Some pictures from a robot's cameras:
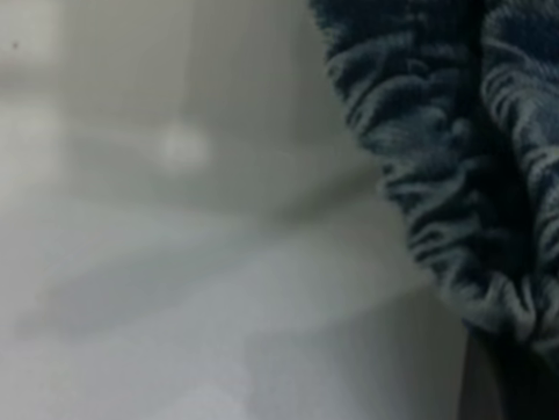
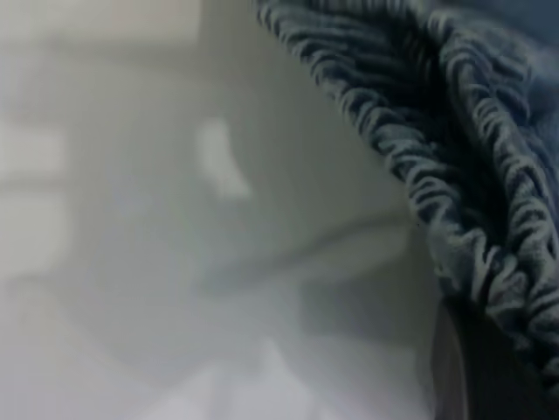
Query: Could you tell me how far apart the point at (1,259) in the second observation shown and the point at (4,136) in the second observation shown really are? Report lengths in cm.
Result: Around 4.1 centimeters.
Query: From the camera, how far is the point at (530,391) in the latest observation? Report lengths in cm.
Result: Around 9.0 centimeters.
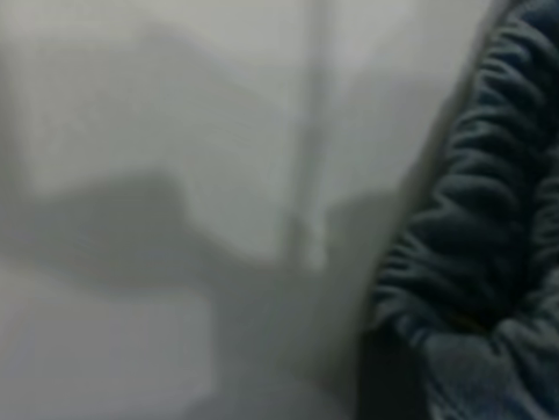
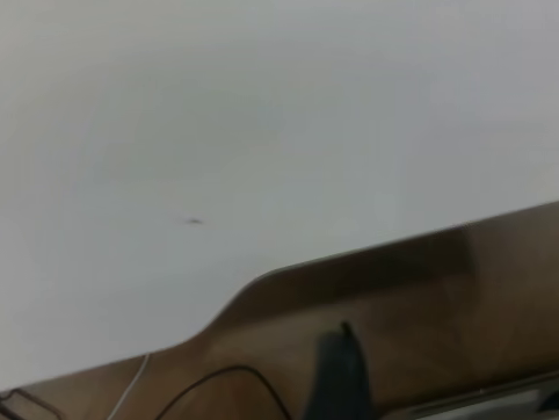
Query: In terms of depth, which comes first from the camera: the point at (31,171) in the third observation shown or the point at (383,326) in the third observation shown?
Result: The point at (31,171) in the third observation shown.
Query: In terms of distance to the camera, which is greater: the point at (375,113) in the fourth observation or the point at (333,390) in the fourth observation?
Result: The point at (375,113) in the fourth observation.
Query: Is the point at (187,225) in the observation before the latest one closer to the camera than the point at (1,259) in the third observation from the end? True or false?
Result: True.
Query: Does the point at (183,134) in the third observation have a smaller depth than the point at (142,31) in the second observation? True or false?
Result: True.
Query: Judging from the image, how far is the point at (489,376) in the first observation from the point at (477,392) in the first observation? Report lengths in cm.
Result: Around 0.9 centimeters.
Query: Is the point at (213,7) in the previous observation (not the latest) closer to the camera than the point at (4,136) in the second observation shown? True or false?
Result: True.
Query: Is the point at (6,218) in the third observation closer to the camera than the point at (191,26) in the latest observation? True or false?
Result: True.
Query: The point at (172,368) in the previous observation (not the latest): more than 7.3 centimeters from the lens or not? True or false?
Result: True.
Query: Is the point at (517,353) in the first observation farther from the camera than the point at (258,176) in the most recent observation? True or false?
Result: False.
